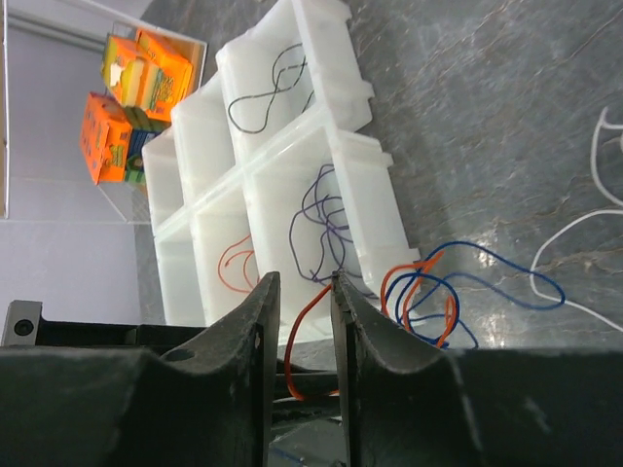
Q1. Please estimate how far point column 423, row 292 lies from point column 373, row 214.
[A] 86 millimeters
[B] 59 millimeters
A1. A

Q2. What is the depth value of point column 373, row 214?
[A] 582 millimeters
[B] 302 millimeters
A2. B

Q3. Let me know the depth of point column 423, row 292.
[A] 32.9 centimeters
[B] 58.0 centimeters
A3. A

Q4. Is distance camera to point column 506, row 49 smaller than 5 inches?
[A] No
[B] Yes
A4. A

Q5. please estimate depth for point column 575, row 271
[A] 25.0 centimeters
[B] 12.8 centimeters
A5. A

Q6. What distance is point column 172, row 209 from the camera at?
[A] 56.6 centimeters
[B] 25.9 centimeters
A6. A

